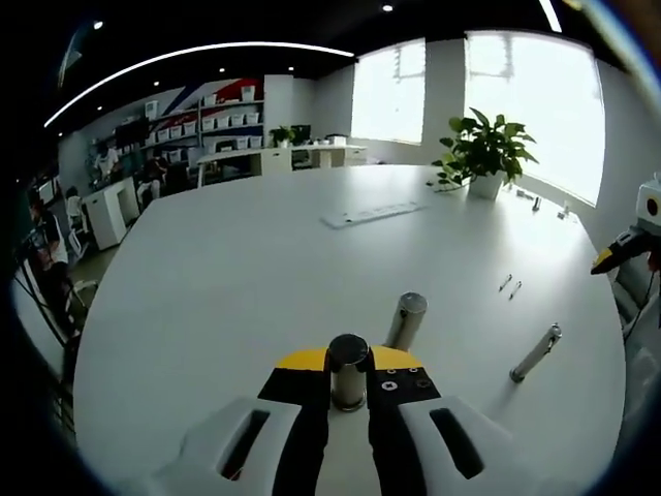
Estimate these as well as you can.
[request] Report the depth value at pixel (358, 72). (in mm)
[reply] 3229 millimetres.
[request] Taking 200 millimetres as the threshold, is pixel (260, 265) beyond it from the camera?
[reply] Yes.
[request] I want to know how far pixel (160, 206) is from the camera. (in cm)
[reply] 51.2 centimetres.
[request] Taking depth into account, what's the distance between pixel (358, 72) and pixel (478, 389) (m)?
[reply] 4.810 metres.
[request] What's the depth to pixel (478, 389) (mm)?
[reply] 132 millimetres.
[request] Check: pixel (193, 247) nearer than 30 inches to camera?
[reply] Yes.
